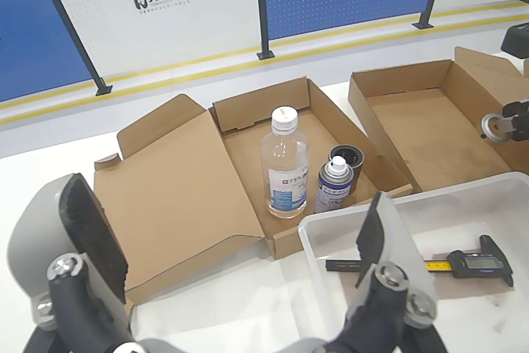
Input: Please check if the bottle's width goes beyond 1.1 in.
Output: yes
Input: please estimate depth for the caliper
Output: roughly 13.6 in
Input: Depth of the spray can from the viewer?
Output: roughly 14.4 in
